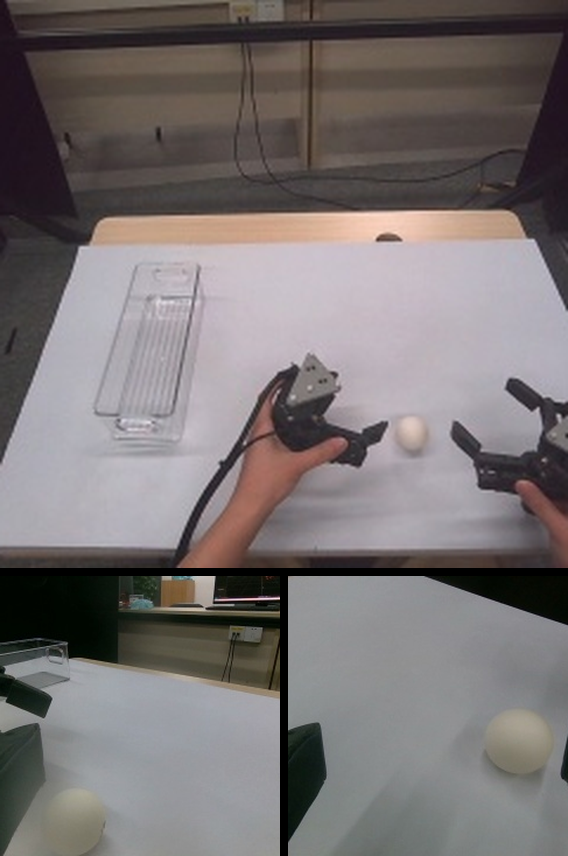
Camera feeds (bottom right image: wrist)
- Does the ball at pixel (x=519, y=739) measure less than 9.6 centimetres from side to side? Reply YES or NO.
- YES
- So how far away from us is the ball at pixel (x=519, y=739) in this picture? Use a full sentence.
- The distance from the camera to the ball at pixel (x=519, y=739) is 14.4 centimetres.
